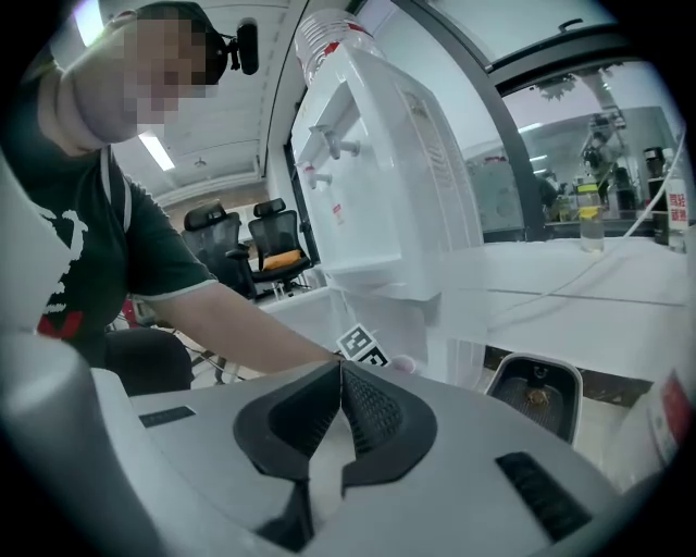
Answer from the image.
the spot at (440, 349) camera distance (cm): 23
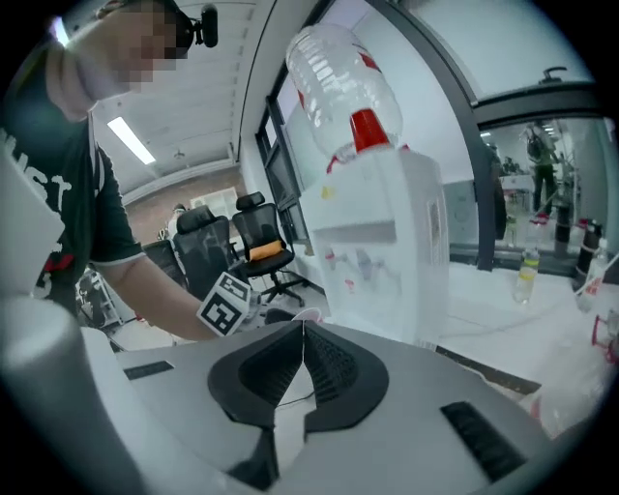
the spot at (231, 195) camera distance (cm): 293
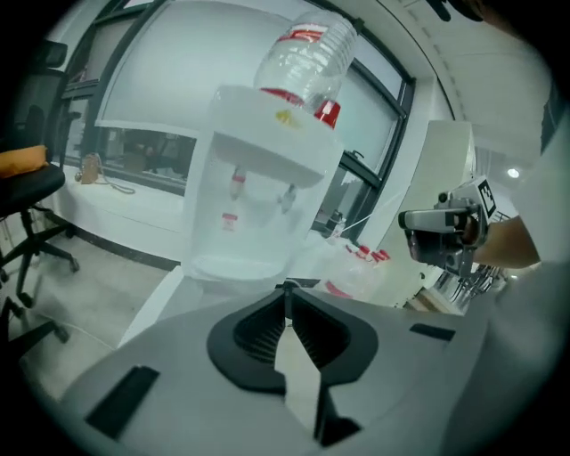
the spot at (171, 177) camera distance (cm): 73
